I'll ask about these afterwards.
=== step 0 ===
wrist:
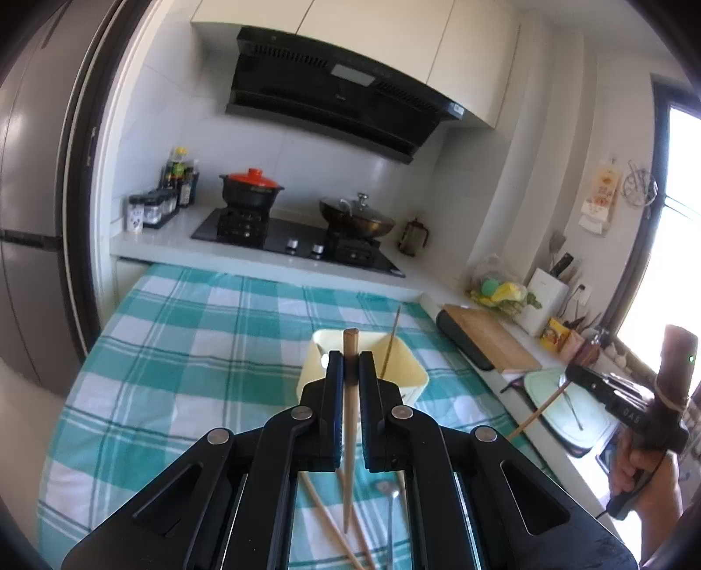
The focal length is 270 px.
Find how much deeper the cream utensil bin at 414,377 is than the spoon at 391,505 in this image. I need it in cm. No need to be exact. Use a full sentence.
The depth gap between the spoon at 391,505 and the farther cream utensil bin at 414,377 is 12 cm.

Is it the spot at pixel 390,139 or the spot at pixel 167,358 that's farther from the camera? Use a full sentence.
Of the spot at pixel 390,139 and the spot at pixel 167,358, the more remote from the camera is the spot at pixel 390,139.

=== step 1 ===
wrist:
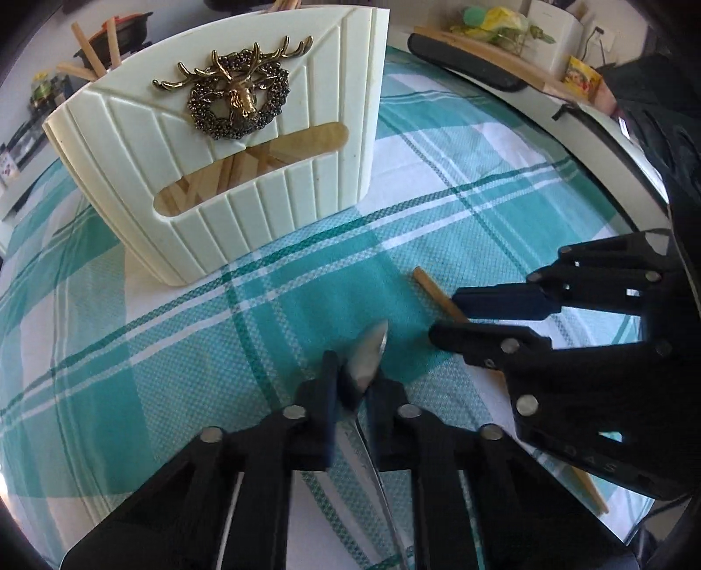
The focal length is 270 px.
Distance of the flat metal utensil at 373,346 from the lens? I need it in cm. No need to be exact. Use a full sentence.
Looking through the camera, the flat metal utensil at 373,346 is about 11 cm away.

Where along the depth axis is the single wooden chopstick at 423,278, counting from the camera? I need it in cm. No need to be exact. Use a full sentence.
The single wooden chopstick at 423,278 sits 15 cm from the camera.

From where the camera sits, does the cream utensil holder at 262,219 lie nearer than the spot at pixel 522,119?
yes

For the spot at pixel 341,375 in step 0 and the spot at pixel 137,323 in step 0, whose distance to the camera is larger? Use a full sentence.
Of the spot at pixel 341,375 in step 0 and the spot at pixel 137,323 in step 0, the more distant from the viewpoint is the spot at pixel 137,323 in step 0.

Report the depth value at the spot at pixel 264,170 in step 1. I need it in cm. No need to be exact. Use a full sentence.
The camera's distance to the spot at pixel 264,170 in step 1 comes out to 11 cm.

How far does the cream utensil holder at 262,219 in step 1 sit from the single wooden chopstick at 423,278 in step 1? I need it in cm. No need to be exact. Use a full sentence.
The single wooden chopstick at 423,278 in step 1 and the cream utensil holder at 262,219 in step 1 sit about 9 cm from each other.

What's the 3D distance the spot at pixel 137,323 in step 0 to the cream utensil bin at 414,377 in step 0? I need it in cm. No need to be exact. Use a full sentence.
The distance of the spot at pixel 137,323 in step 0 from the cream utensil bin at 414,377 in step 0 is about 53 cm.

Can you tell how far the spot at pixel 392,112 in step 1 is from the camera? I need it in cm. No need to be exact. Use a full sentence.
By my estimate, the spot at pixel 392,112 in step 1 is 24 cm from the camera.

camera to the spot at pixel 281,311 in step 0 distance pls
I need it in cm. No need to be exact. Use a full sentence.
The spot at pixel 281,311 in step 0 lies at roughly 64 cm from the camera.

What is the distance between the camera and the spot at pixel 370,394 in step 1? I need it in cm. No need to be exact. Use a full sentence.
The spot at pixel 370,394 in step 1 has a depth from the camera of 9 cm.

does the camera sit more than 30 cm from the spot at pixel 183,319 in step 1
no

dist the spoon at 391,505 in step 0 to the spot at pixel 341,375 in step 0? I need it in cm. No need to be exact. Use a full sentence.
The 3D distance between the spoon at 391,505 in step 0 and the spot at pixel 341,375 in step 0 comes to 33 cm.

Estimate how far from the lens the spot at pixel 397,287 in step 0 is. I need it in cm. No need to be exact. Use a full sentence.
The camera sees the spot at pixel 397,287 in step 0 at a depth of 88 cm.

